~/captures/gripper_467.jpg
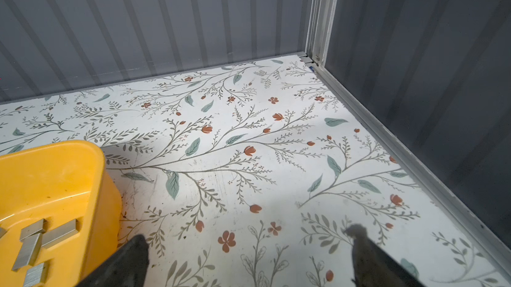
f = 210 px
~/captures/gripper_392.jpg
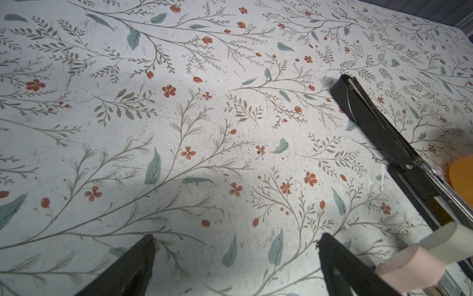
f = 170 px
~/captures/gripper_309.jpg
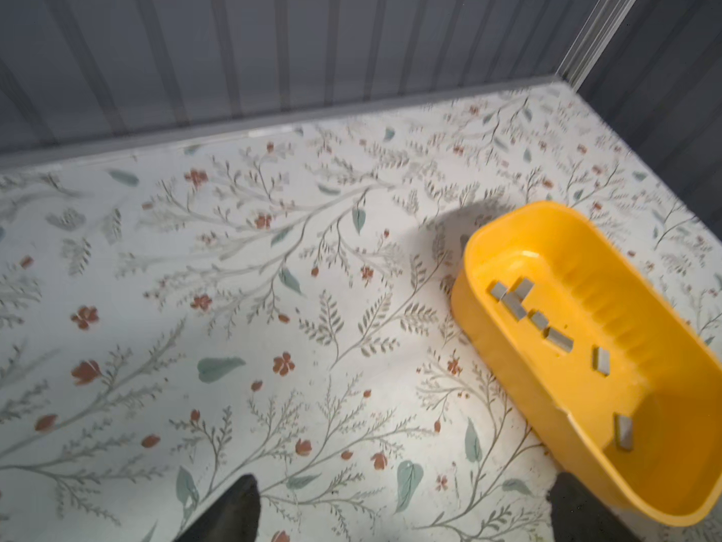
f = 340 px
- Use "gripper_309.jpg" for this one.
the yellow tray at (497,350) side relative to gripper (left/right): Right
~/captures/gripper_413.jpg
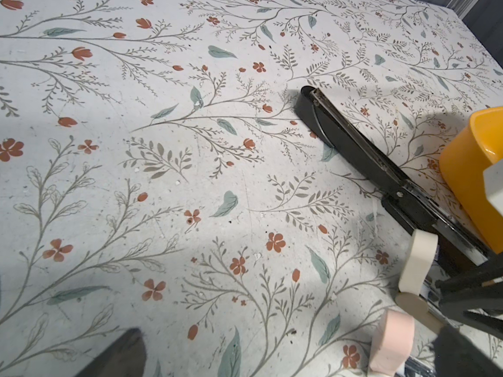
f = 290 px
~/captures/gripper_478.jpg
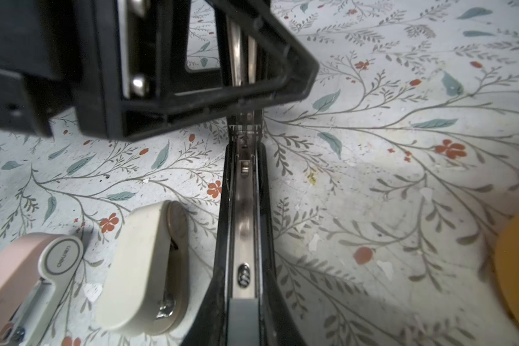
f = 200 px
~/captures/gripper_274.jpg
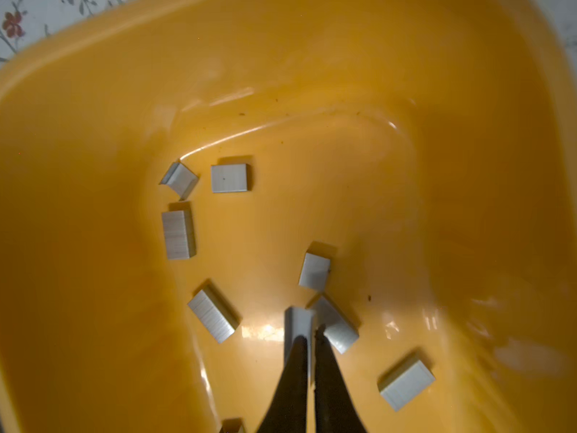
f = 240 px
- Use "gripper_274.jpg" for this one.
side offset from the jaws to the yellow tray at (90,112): 7.5 cm left
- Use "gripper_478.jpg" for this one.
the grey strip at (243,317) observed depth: 7.3 cm
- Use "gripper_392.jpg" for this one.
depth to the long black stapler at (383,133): 22.5 cm
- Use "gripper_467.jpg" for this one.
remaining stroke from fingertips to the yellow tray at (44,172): 10.7 cm
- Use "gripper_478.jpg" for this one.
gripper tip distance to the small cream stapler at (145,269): 4.5 cm
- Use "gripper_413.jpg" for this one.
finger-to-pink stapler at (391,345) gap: 9.9 cm
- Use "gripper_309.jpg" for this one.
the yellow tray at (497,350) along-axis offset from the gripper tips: 16.7 cm
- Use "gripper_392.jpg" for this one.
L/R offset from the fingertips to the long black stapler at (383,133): 20.2 cm right
